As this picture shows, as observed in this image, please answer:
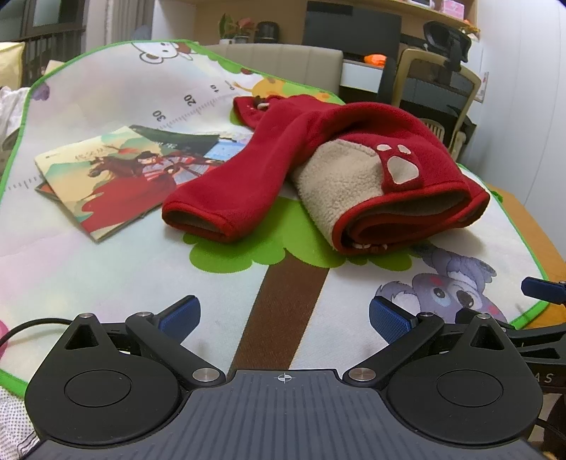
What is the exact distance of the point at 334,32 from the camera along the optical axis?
1.44 metres

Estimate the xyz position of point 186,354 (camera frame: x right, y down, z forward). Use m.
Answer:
(-0.028, 0.035, 0.068)

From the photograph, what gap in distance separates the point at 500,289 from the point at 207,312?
28.0 centimetres

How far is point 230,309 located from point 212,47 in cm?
178.8

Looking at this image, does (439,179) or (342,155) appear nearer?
(439,179)

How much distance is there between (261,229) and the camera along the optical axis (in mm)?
249

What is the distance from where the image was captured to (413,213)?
0.19 m

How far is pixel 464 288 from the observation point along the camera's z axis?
0.20 m

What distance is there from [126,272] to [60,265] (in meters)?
0.08

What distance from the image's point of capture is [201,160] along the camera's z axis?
35.7 cm

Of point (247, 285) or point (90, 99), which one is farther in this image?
point (90, 99)

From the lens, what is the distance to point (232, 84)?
70.5cm

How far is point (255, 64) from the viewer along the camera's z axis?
1359mm

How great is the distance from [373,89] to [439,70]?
1.662 feet

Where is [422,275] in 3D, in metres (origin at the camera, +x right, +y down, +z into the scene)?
(0.126, 0.037, 0.215)

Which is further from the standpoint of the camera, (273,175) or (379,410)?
(273,175)

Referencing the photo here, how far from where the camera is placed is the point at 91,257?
19.2 centimetres
